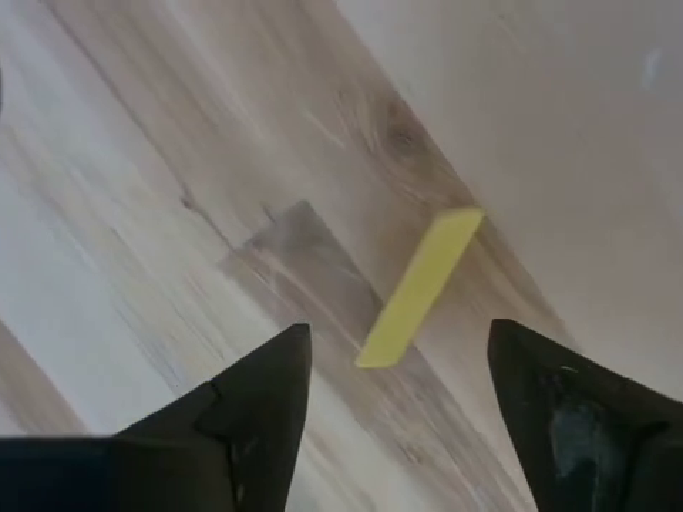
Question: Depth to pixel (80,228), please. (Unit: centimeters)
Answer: 17.4 cm.

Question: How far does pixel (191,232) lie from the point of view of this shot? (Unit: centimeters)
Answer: About 16.5 cm from the camera.

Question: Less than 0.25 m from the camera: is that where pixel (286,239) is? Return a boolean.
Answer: true

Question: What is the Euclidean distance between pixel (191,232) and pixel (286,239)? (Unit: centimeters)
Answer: My estimate is 3.5 cm.

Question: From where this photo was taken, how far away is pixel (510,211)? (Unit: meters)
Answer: Around 0.141 m.

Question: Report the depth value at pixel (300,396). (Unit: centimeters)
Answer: About 9.4 cm.

